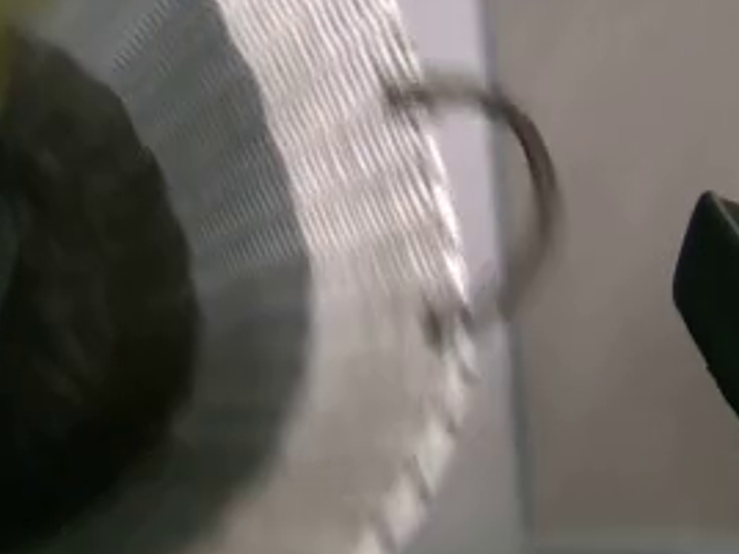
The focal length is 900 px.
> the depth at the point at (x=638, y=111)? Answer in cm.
107.7 cm.
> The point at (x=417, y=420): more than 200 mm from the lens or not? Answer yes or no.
Yes
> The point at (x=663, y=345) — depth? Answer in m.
I'd say 1.036 m.
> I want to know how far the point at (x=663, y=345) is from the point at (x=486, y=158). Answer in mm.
Just about 346 mm.
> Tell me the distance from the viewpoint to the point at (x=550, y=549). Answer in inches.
About 43.8 in from the camera.
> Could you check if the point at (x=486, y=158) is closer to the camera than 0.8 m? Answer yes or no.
No
